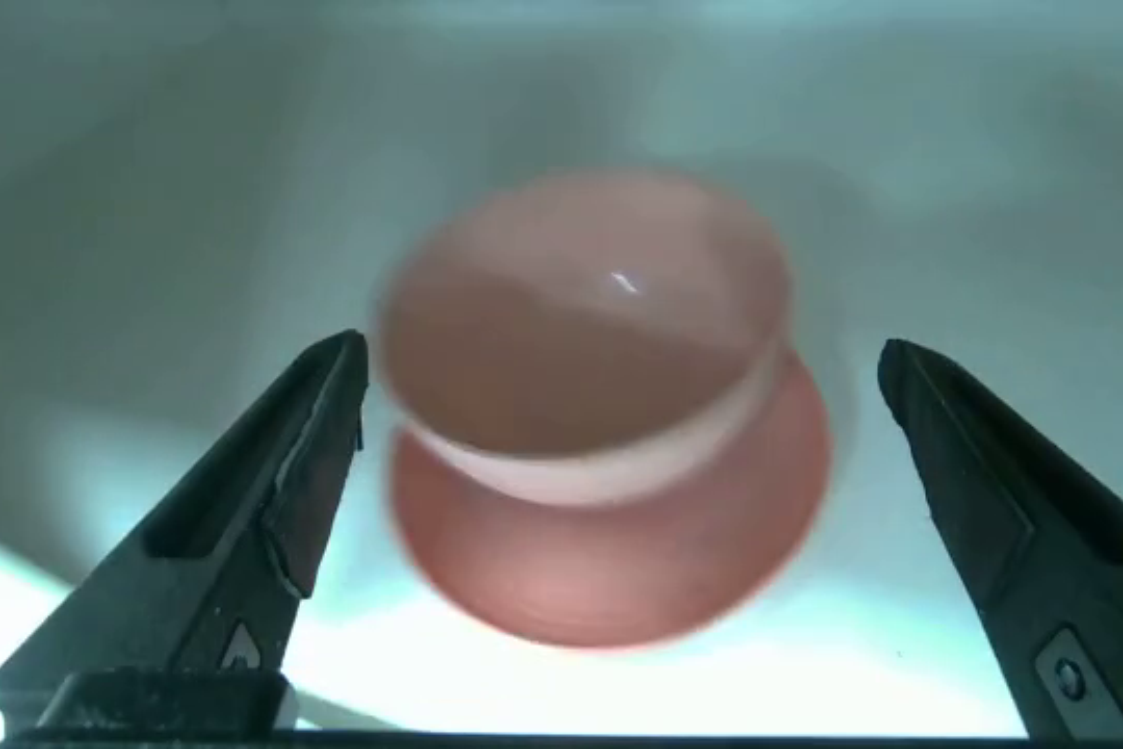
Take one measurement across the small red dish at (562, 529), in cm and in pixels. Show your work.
Physical size ≈ 15.6 cm
Opposite edges: (415, 559), (827, 477)
Apparent size = √((827 - 415)² + (559 - 477)²) = 420 px
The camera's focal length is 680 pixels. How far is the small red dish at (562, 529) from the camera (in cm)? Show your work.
Depth = focal length · physical size / apparent size = 680 · 15.6 / 420 = 25.3 cm
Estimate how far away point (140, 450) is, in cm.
32.4
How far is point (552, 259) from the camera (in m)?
0.289
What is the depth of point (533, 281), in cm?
28.8
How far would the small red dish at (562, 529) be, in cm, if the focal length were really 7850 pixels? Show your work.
Depth = focal length · physical size / apparent size = 7850 · 15.6 / 420 = 291.6 cm
